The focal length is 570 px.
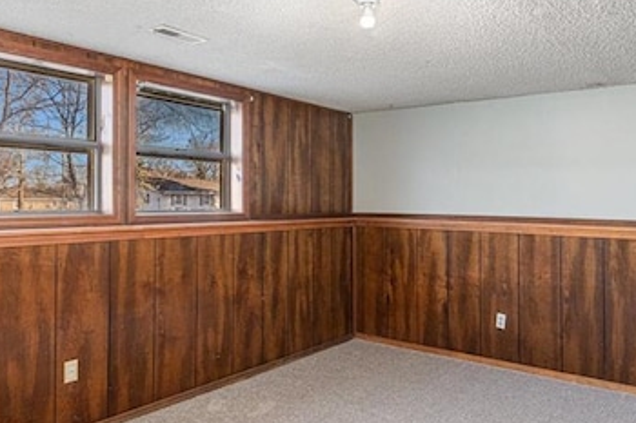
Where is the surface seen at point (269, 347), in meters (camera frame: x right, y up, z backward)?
(-0.37, -1.07, -4.52)

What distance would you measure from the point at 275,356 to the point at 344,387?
30.9 inches

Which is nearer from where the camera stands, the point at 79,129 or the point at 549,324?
the point at 79,129

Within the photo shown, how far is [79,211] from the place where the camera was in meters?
3.51

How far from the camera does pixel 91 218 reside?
136 inches

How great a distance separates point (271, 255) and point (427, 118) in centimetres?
192

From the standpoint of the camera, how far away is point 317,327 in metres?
4.98

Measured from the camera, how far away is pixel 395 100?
16.0 ft

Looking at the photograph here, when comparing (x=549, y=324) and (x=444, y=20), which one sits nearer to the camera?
(x=444, y=20)

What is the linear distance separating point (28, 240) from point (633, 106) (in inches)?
159

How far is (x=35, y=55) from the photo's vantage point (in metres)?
3.18

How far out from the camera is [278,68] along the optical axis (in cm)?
376

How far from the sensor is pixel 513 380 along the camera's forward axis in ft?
13.4

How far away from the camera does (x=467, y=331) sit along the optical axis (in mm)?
4673

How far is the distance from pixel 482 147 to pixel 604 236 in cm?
128

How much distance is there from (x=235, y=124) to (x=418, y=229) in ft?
6.00

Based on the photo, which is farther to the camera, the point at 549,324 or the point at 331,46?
the point at 549,324

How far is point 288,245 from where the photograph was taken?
4.69 m

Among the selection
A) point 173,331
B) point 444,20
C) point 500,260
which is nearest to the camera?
point 444,20

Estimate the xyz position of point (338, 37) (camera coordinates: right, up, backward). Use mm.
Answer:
(117, 924, -2997)

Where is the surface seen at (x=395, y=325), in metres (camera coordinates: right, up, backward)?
(0.71, -1.04, -5.13)

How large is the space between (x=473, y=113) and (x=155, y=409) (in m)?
3.39

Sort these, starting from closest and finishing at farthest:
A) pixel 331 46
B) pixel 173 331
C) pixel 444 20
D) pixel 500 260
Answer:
pixel 444 20 → pixel 331 46 → pixel 173 331 → pixel 500 260
